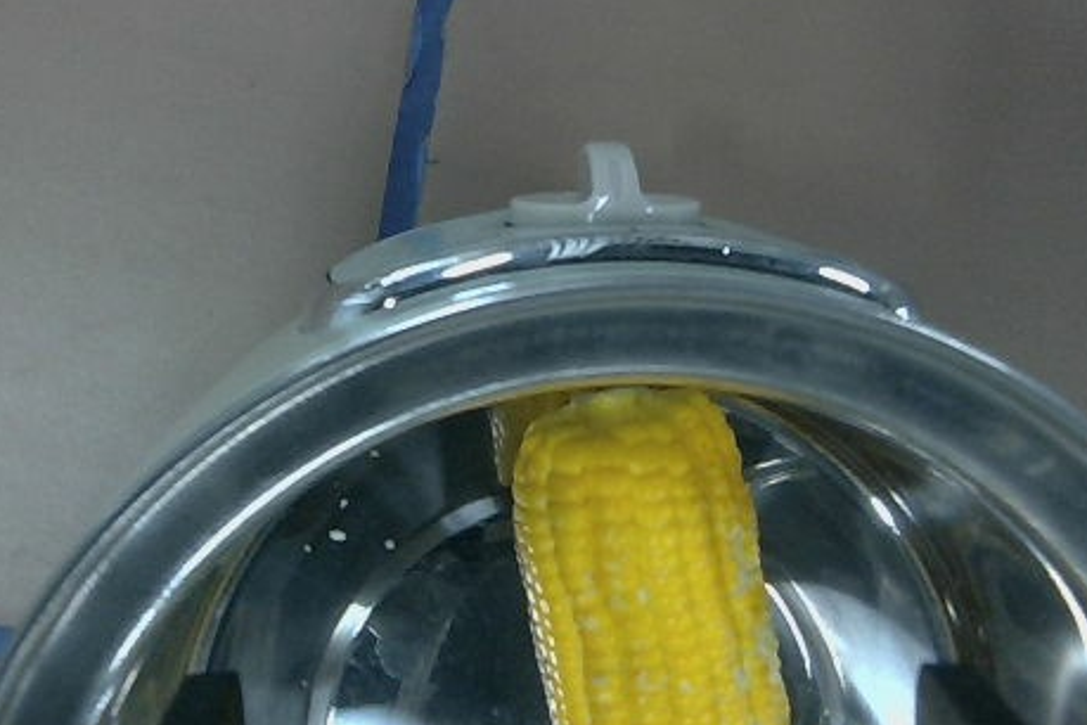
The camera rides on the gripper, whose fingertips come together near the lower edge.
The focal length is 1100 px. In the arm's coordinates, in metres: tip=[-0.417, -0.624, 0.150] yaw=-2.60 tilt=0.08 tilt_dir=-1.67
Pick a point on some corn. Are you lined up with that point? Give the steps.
Corn: at (633, 503)
Spot straight below the gripper: (533, 574)
Error right in the picture ≈ 0.019 m
Error up in the picture ≈ 0.016 m
Picture right, in the arm's axes = (cos(yaw), sin(yaw)) = (cos(-2.60), sin(-2.60)) = (-0.857, -0.516)
Picture up, in the arm's axes = (-sin(yaw), cos(yaw)) = (0.516, -0.857)
Move = error right × picture right + error up × picture up = 0.019 × (-0.857, -0.516) + 0.016 × (0.516, -0.857) = (-0.008, -0.024) m
Goal = tip + move = (-0.417, -0.624) + (-0.008, -0.024) = (-0.425, -0.648) m
Length of the move = √((-0.008)² + (-0.024)²) = 0.025 m
Lined up (within 0.02 m)? 0.025 ≥ 0.02, so no
